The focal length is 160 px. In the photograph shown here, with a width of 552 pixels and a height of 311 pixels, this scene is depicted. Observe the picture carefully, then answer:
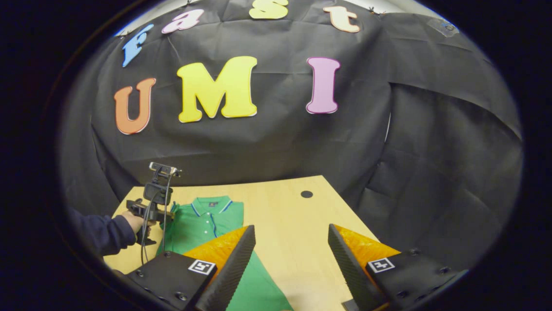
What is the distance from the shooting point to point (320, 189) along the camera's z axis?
0.698m

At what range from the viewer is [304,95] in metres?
0.633

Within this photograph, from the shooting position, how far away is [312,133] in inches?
27.86

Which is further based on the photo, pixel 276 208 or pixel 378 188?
pixel 378 188

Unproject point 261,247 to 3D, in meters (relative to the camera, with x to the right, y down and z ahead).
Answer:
(-0.050, 0.307, 0.392)

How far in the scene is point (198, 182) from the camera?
0.719 metres

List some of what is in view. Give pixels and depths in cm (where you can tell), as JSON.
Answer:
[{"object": "shirt", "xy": [203, 224], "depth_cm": 46.2}, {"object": "dark blue sleeve", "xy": [98, 234]}]

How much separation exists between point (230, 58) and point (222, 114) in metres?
0.288

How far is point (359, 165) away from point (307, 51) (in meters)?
0.737

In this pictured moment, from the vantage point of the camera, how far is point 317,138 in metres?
0.723

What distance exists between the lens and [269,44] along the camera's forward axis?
531 mm

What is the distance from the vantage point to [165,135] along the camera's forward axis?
1.958 feet

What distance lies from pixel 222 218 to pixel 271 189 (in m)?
0.280

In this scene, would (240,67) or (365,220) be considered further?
(365,220)

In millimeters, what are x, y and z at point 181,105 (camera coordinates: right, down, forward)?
(-423, -250, 571)

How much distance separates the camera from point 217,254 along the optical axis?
0.087 meters

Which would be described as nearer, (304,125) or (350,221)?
(350,221)

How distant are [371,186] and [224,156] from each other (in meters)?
0.879
